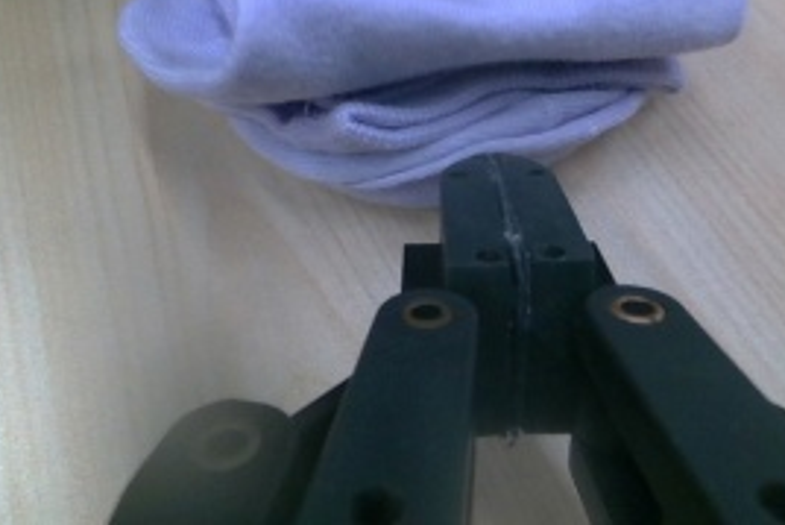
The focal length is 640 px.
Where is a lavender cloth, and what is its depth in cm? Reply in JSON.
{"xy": [379, 77], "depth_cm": 10.7}
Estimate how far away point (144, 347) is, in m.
0.109
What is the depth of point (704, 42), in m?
0.107
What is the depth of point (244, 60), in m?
0.096
